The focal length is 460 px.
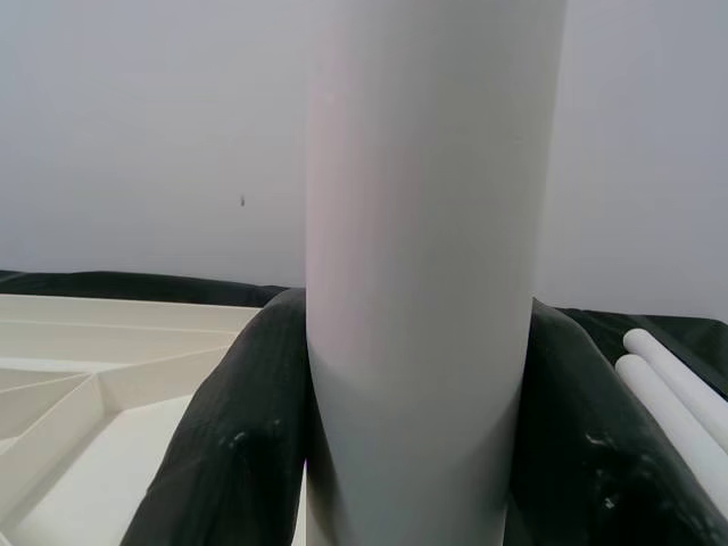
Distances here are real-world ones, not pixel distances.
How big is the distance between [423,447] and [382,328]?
0.060ft

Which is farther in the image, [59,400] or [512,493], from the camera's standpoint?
[59,400]

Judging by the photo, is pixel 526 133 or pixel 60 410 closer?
pixel 526 133

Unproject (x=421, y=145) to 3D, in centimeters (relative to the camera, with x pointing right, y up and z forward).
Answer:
(0.7, 1.5, 5.7)

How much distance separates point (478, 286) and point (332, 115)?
0.030 meters

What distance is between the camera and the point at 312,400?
0.069 m

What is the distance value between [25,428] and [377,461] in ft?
1.051

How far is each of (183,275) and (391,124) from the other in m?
0.529

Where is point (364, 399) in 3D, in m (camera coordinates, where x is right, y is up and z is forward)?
(0.000, -0.018, 0.064)

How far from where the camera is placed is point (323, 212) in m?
0.064

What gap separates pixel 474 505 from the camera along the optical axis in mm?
69

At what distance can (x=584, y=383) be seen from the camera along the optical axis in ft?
0.198

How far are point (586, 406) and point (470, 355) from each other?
15 mm

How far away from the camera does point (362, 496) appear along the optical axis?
0.068 m

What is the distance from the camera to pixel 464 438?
2.54 inches

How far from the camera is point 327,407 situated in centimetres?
6.7

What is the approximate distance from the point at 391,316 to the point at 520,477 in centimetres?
3.4

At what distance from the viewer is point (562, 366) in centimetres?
6.4

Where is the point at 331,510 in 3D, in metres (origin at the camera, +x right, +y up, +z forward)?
(-0.005, -0.038, 0.071)

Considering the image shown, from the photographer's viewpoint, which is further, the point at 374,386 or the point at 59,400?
the point at 59,400

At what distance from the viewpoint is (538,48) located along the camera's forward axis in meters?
0.059
